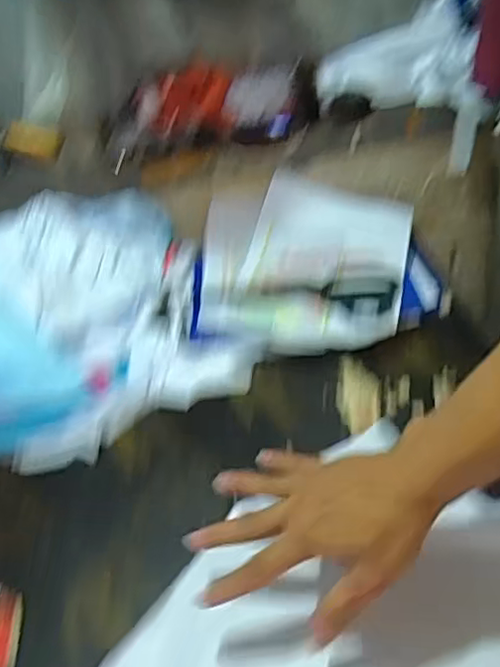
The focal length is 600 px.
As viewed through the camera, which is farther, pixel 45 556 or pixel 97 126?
pixel 97 126

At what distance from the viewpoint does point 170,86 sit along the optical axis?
0.80 m

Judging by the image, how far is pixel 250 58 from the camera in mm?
816

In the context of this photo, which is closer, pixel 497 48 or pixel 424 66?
pixel 497 48

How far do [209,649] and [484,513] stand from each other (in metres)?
0.24

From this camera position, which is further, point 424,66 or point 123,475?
point 424,66

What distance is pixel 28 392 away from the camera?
0.67 meters

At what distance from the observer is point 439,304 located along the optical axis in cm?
73.1

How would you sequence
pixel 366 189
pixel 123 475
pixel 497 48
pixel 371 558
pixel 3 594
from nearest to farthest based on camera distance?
pixel 371 558 < pixel 3 594 < pixel 123 475 < pixel 497 48 < pixel 366 189

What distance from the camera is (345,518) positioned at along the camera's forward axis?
0.45 meters

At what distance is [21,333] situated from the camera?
0.71 m

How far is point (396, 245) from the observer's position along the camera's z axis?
0.80 m

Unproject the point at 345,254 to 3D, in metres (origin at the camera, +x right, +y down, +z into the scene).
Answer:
(0.127, -0.107, 0.788)

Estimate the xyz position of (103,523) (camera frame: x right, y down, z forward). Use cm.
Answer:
(-13.8, 17.4, 61.0)

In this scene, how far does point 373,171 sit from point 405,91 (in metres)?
0.12

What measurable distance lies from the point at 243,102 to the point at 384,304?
0.35 m

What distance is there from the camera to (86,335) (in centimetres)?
74.2

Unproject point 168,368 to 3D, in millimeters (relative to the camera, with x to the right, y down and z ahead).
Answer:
(-94, 36, 706)

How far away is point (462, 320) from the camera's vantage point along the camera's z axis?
0.74 metres

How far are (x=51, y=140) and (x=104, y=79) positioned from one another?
11.1 centimetres

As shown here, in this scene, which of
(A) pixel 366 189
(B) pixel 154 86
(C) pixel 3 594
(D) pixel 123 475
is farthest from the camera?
(A) pixel 366 189

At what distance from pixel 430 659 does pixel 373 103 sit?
26.70 inches

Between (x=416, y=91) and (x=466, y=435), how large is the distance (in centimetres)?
60.6
